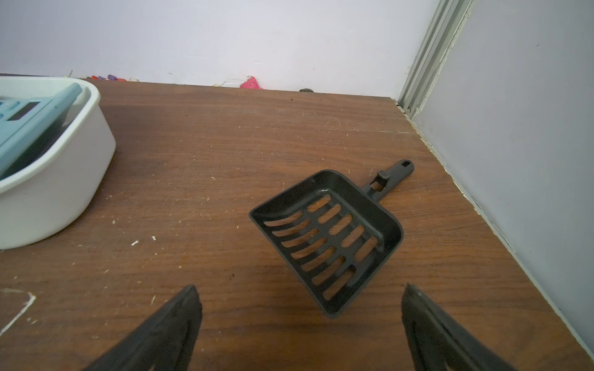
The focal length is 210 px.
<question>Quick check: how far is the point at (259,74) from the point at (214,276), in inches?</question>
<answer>13.7</answer>
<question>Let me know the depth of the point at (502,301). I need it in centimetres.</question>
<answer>18.4</answer>
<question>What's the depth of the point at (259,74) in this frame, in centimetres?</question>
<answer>39.9</answer>
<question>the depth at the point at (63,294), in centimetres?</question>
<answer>15.2</answer>
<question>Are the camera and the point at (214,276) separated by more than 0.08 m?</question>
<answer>yes</answer>
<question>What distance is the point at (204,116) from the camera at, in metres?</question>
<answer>0.321</answer>
